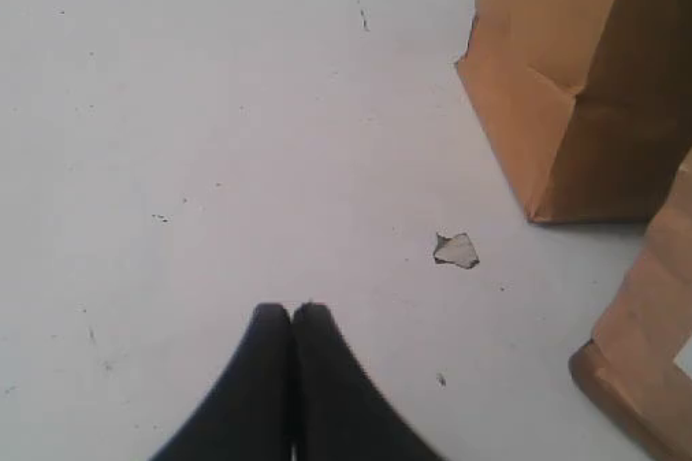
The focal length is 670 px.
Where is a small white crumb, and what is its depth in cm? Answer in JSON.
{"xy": [456, 249], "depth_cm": 31.4}
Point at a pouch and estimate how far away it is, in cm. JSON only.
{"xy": [666, 328], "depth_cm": 21.7}
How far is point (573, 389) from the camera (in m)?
0.261
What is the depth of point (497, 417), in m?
0.251
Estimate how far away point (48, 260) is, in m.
0.302
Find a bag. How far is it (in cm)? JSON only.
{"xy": [591, 40], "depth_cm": 25.0}
